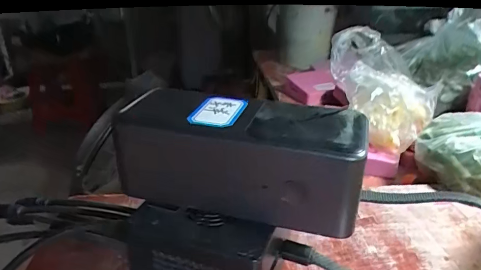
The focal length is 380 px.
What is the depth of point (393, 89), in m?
0.334
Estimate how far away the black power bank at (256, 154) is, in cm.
20.3
